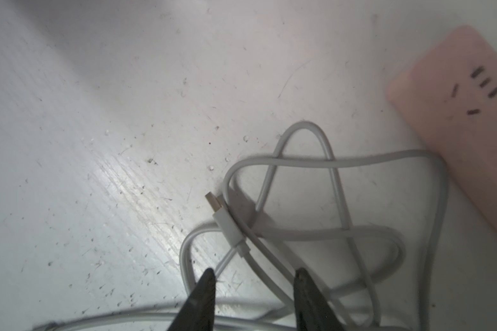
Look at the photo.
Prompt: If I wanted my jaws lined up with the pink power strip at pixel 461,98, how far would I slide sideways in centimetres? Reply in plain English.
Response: 10.7 cm to the right, more or less.

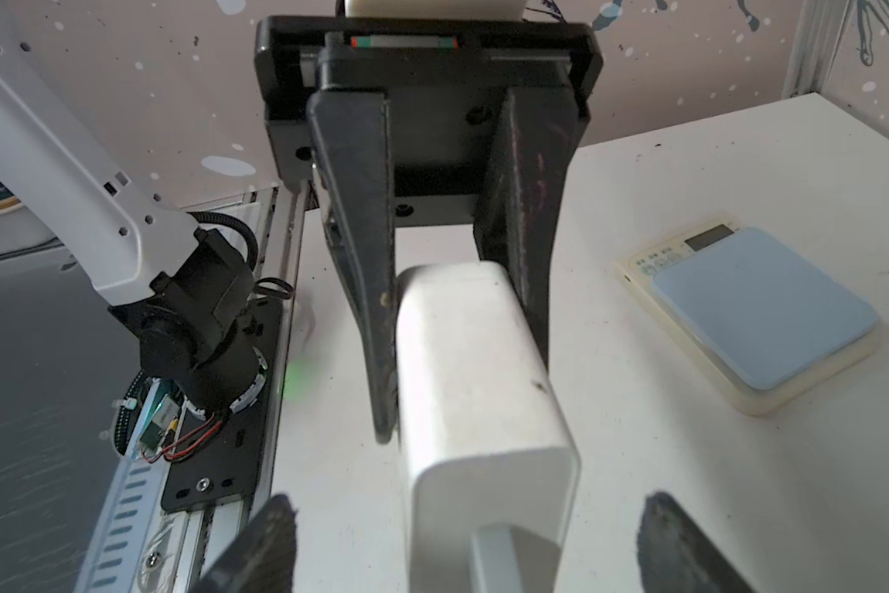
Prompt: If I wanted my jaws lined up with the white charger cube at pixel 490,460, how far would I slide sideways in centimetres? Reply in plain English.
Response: 0.4 cm to the right, more or less.

